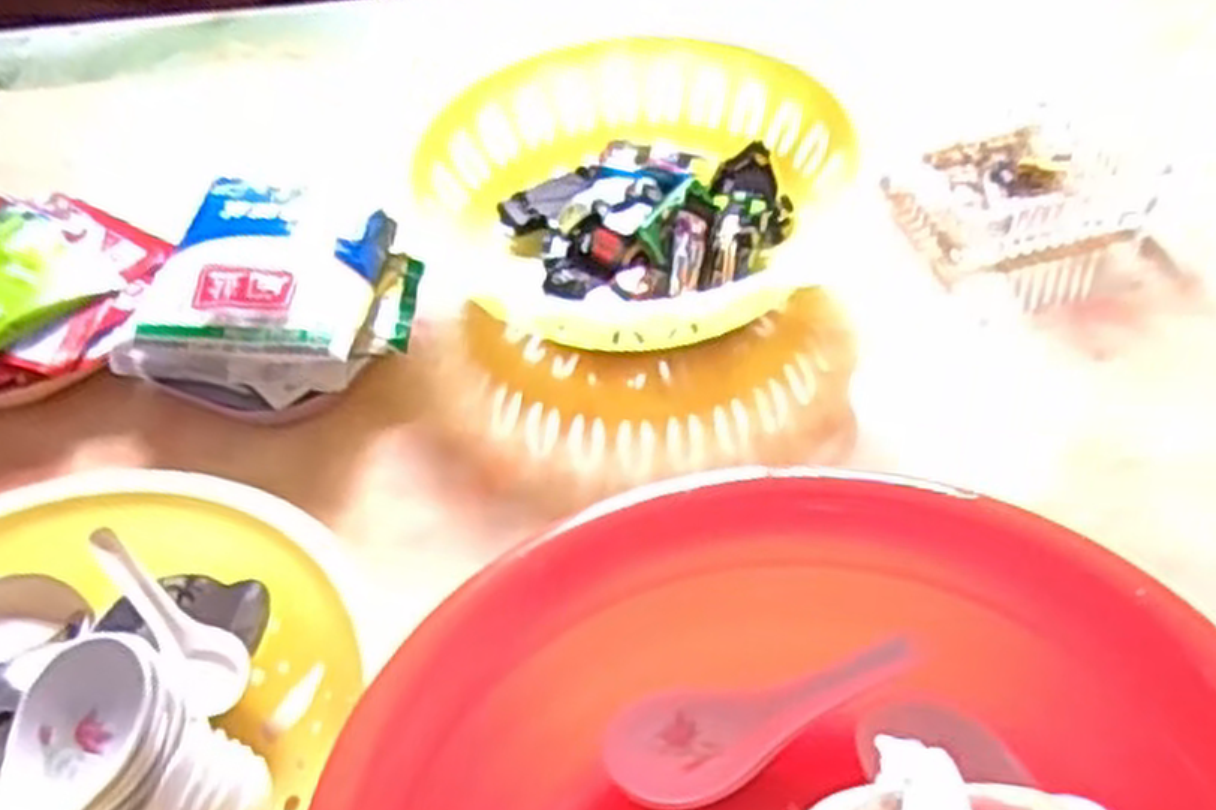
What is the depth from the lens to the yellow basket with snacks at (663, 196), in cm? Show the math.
Opposite edges: (411, 179), (855, 179)
Real size parallel to the image plane: about 24.0 cm
Size in the image = 855 - 411 = 444 px
Focal length: about 1190 px
Depth = focal length * real size / size in the image = 1190 * 24.0 / 444 = 64.3 cm
